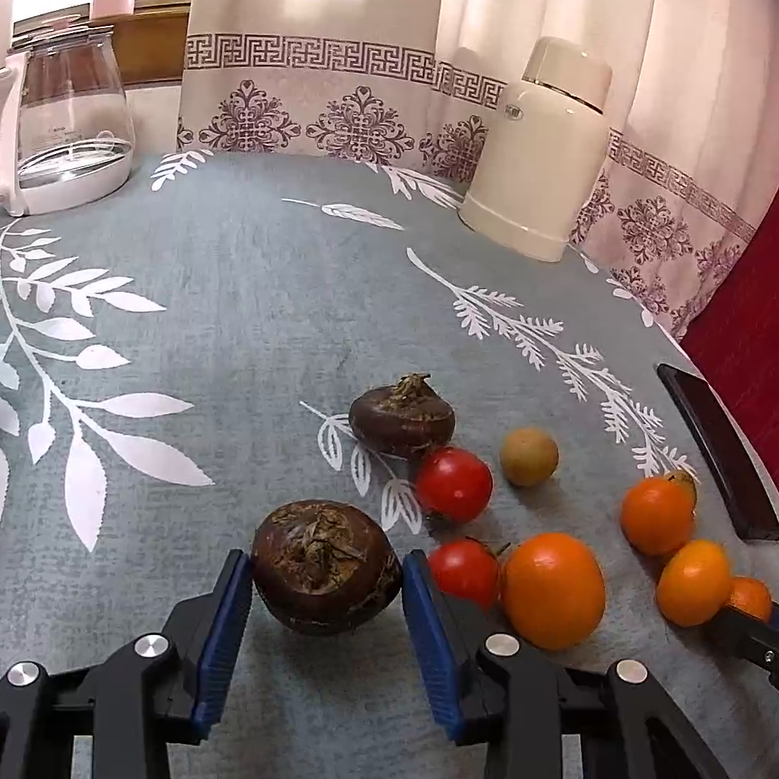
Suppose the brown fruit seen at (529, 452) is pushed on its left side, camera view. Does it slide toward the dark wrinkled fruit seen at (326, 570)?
no
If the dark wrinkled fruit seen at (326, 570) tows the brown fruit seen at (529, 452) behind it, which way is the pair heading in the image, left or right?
left
